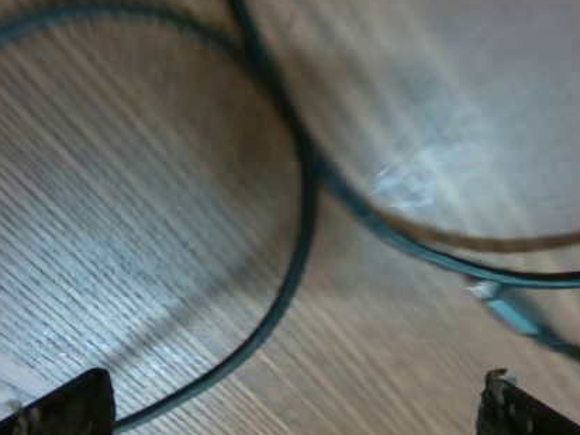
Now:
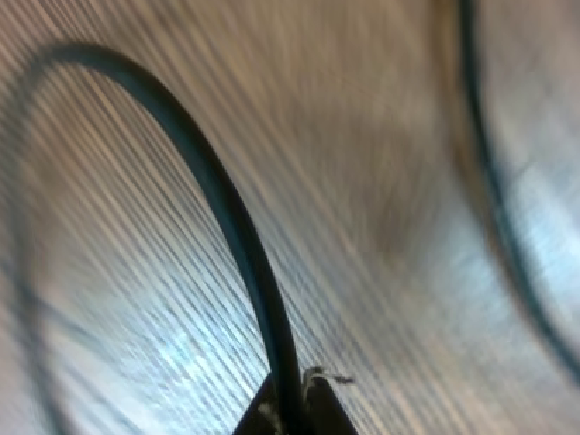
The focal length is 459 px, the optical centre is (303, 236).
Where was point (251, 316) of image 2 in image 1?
[55, 213]
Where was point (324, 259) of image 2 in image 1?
[116, 142]
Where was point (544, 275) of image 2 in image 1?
[325, 129]
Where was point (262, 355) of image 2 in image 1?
[78, 252]
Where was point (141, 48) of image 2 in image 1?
out of view
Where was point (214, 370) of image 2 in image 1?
[32, 277]
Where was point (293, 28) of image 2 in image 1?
out of view
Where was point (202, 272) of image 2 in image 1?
out of view
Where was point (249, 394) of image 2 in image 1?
[75, 294]
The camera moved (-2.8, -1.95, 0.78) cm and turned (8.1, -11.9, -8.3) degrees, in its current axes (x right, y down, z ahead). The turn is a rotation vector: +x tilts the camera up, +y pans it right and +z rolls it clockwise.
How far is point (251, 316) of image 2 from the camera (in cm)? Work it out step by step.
Same point in image 1: (55, 213)
Lens distortion: small
With the camera's turn undone = (55, 213) rotated by (-8.1, 11.9, 8.3) degrees = (168, 251)
Disparity in x = 168 - 251 = -83 px
Pixels from centre = 168 - 303 = -135 px
Depth = (focal length * move right - pixels from centre * move ahead) / disparity = (459 * (-2.8) - (-135) * 0.78) / (-83) = (-1285.2 - (-105.3)) / (-83) = -1179.9 / (-83) = 14.2 cm
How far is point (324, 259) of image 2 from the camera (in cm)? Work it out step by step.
Same point in image 1: (116, 142)
Lens distortion: small
With the camera's turn undone = (116, 142) rotated by (-8.1, 11.9, 8.3) degrees = (232, 194)
Disparity in x = 232 - 324 = -92 px
Pixels from centre = 232 - 303 = -71 px
Depth = (focal length * move right - pixels from centre * move ahead) / disparity = (459 * (-2.8) - (-71) * 0.78) / (-92) = (-1285.2 - (-55.38)) / (-92) = -1229.82 / (-92) = 13.4 cm
